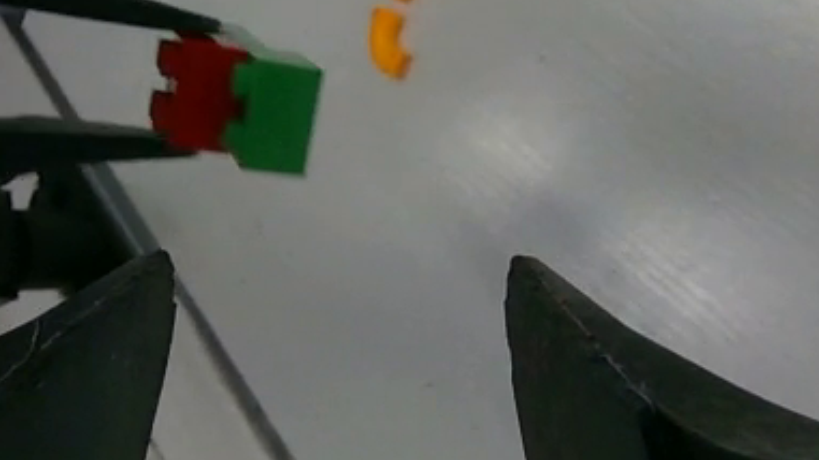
Question: If you stood opposite the camera facing the lens, which side is the red lego at (x=190, y=112) on, left or right? Return JSON.
Answer: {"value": "right"}

Question: Imagine arms parked at each side of the frame. Which arm, right or left, would need to stretch more to reach the green lego at (x=276, y=87)? Return JSON.
Answer: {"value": "right"}

Question: A card covers exactly one half of the image, right or left. Which half must it be if the green lego at (x=276, y=87) is hidden? Return JSON.
Answer: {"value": "left"}

